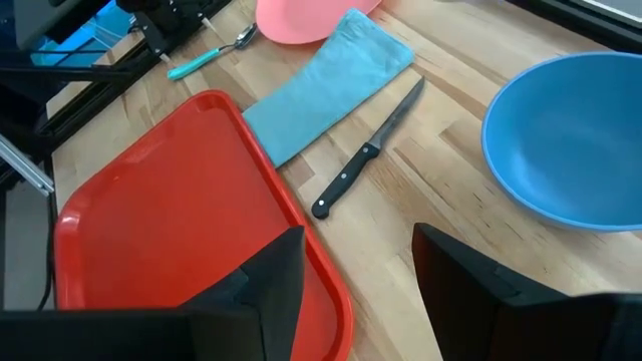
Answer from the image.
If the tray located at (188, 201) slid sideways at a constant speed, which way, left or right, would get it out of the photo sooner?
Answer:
Left
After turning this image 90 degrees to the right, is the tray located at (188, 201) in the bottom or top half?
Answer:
Top
